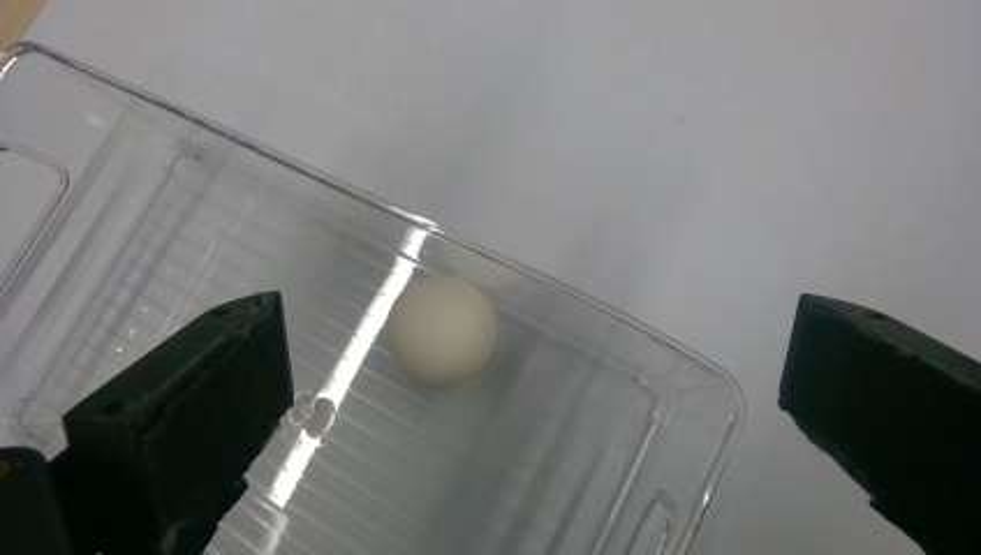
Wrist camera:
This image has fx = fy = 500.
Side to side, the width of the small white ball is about 4.0 centimetres.
